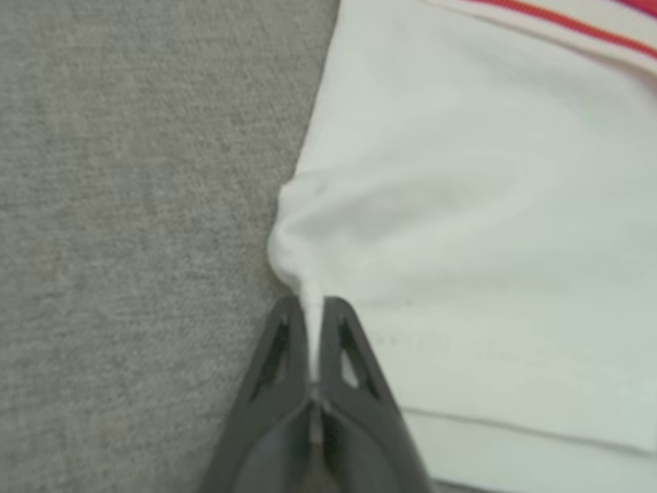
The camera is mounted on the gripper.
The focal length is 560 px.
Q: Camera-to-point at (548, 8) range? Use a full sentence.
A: Measured from the camera, the point at (548, 8) is 0.143 metres away.
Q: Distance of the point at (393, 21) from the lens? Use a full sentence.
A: The point at (393, 21) is at a depth of 0.146 metres.
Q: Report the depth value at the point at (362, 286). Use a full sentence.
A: The distance between the camera and the point at (362, 286) comes out to 0.105 metres.
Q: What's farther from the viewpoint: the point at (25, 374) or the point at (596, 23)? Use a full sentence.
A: Measured from the camera, the farther of the point at (25, 374) and the point at (596, 23) is the point at (596, 23).
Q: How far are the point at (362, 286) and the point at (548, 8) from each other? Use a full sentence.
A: The straight-line distance between the point at (362, 286) and the point at (548, 8) is 0.091 metres.
